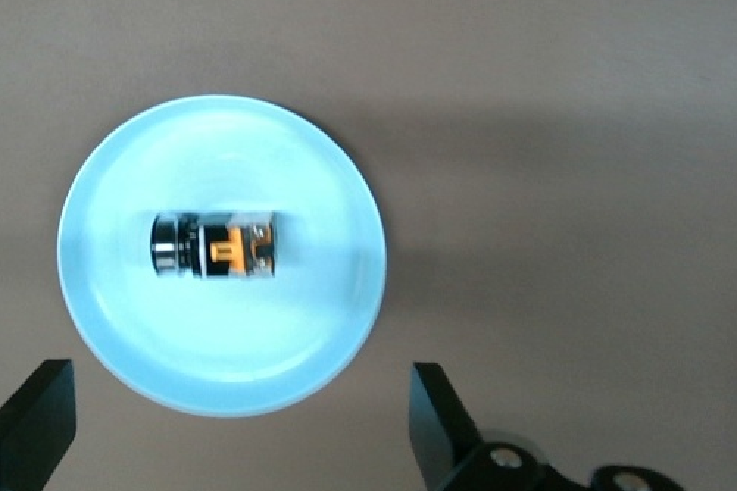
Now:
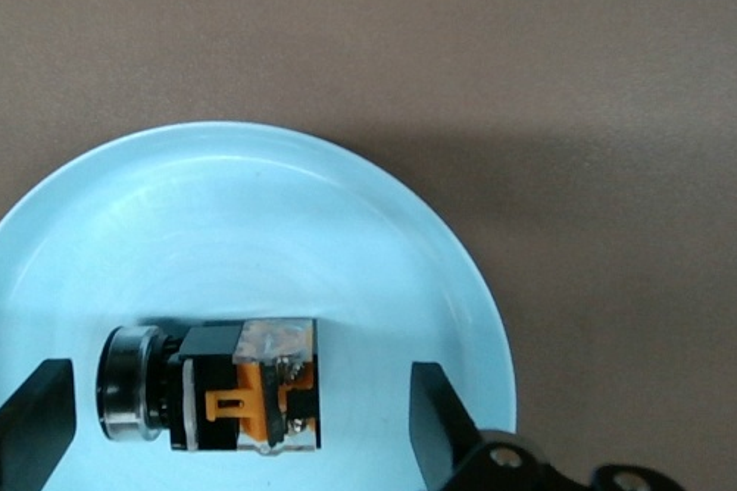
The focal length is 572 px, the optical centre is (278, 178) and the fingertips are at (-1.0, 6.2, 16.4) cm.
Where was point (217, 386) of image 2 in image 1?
[218, 241]
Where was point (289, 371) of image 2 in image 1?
[257, 234]
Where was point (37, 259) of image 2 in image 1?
[109, 177]
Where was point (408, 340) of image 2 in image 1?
[328, 223]
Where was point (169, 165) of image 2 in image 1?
[188, 121]
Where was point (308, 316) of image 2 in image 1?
[270, 210]
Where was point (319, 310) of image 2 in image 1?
[277, 206]
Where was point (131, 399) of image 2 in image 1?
[170, 251]
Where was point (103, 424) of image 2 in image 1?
[154, 264]
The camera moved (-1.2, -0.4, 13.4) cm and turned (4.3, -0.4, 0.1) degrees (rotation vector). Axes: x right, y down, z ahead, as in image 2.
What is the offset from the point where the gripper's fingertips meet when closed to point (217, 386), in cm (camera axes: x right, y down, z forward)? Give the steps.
Match in image 1: (218, 241)
Lens distortion: small
Without the rotation = (218, 241) rotated by (-4.3, 0.4, -0.1) degrees = (222, 285)
Parallax in y = 285 - 386 = -101 px
Pixels from centre = 285 - 178 = 107 px
Depth = (focal length * move down - pixels from centre * move ahead) / parallax = (572 * (-0.4) - 107 * 13.4) / (-101) = (-228.8 - 1433.8) / (-101) = -1662.6 / (-101) = 16.5 cm
Right of the camera = (x - centre x) * depth / focal length = (217 - 278) * 16.5 / 572 = -1.8 cm
Down from the camera = (y - centre y) * depth / focal length = (386 - 178) * 16.5 / 572 = 6.0 cm
From the fingertips = (right, down, depth) - fingertips = (-1.8, 6.0, 16.5) - (-1.0, 6.2, 16.4) = (-0.8, -0.2, 0.1) cm
Is that point where the fingertips would close? yes
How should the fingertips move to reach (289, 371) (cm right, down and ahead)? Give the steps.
Match in image 1: (257, 234)
Lens distortion: small
Without the rotation = (257, 234) rotated by (-4.3, 0.4, -0.1) degrees = (261, 278)
Parallax in y = 278 - 371 = -93 px
Pixels from centre = 278 - 178 = 100 px
Depth = (focal length * move down - pixels from centre * move ahead) / parallax = (572 * (-0.4) - 100 * 13.4) / (-93) = (-228.8 - 1340) / (-93) = -1568.8 / (-93) = 16.9 cm
Right of the camera = (x - centre x) * depth / focal length = (289 - 278) * 16.9 / 572 = 0.3 cm
Down from the camera = (y - centre y) * depth / focal length = (371 - 178) * 16.9 / 572 = 5.7 cm
From the fingertips = (right, down, depth) - fingertips = (0.3, 5.7, 16.9) - (-1.0, 6.2, 16.4) = (1.3, -0.5, 0.5) cm
Is that point where the fingertips would close? maybe
